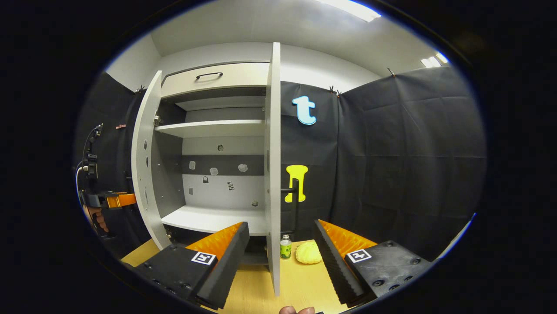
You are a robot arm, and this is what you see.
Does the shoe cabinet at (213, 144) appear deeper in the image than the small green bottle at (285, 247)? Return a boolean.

true

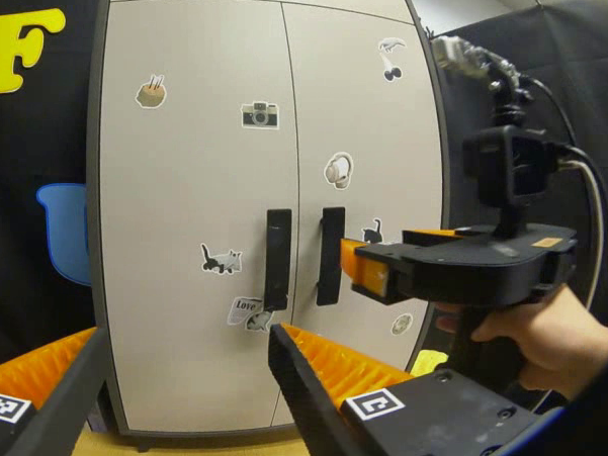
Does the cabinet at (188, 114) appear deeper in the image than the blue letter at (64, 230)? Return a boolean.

false

